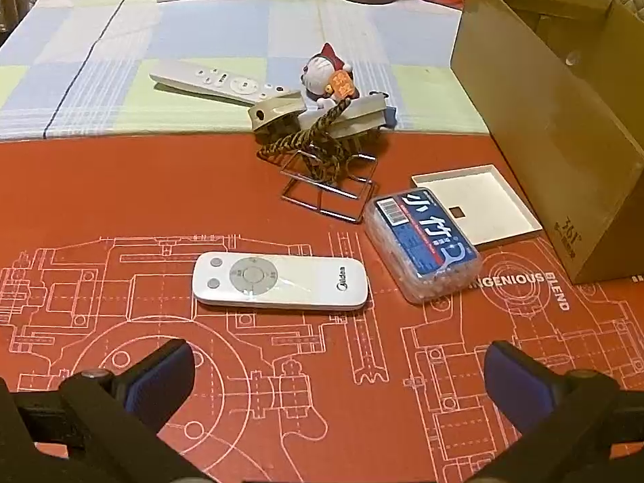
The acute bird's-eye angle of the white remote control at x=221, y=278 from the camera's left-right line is 1°.
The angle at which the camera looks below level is 49°.
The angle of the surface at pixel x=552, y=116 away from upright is 3°.
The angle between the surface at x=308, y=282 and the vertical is 89°.
